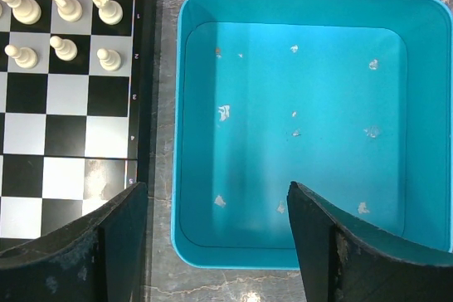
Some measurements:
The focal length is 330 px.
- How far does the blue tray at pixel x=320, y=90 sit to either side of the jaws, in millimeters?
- Looks like 85mm to the right.
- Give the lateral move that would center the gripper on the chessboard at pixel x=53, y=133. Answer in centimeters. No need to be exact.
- Close to 13cm to the left.
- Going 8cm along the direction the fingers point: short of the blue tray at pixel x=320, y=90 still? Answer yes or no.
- yes
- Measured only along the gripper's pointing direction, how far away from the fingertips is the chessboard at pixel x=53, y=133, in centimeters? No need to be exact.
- About 9cm, forward only.
